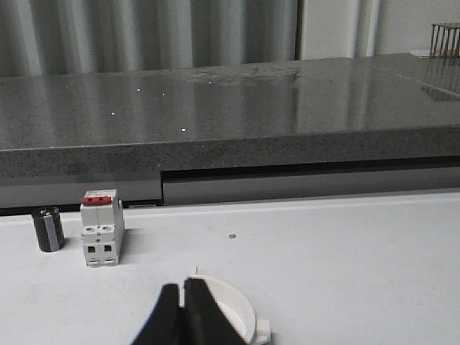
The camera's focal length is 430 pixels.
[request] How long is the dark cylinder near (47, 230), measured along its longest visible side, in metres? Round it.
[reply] 0.05
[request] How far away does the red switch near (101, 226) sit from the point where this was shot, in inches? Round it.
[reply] 18
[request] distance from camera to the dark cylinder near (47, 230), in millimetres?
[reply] 478
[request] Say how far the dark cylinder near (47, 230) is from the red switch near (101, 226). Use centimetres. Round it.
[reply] 7
